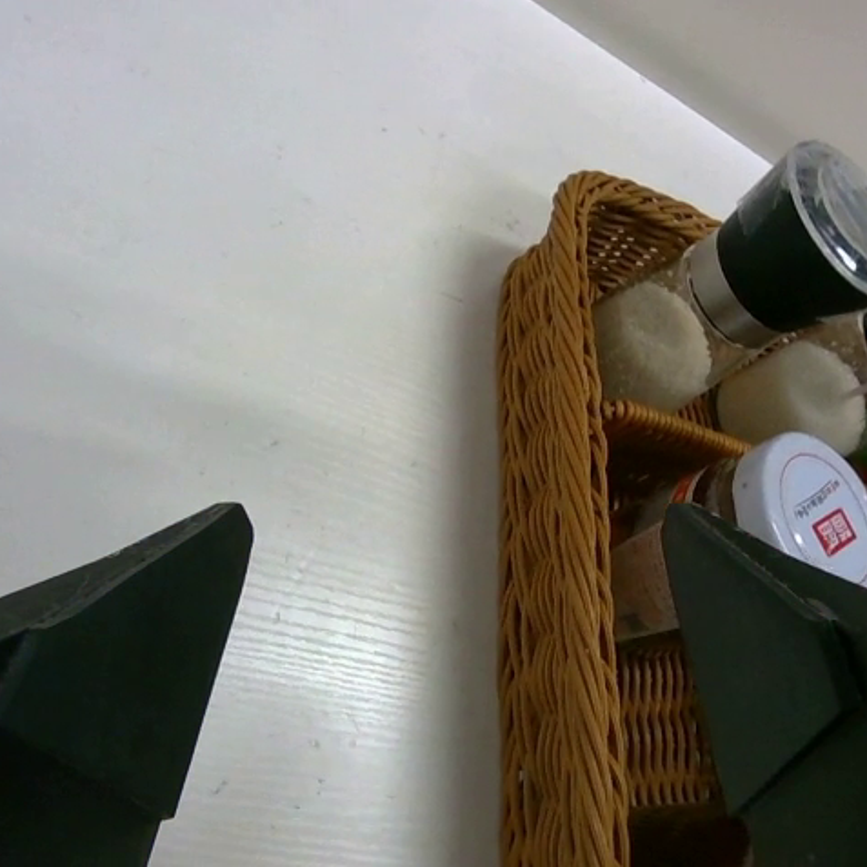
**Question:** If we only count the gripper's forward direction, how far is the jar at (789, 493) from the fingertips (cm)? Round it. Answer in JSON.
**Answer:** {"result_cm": 5}

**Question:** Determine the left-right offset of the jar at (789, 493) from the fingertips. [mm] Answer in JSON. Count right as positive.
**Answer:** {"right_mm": 103}

